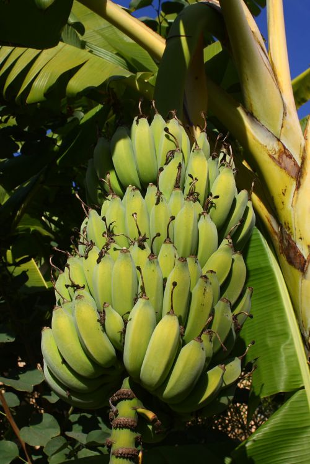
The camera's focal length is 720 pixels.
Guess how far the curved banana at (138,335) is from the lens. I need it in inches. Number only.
41.9
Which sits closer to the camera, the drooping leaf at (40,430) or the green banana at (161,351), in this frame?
green banana
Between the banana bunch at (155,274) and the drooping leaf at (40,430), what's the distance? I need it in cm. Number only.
48.0
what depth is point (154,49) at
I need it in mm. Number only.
1585
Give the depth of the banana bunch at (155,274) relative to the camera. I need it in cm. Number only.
110.5
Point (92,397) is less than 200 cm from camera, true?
yes
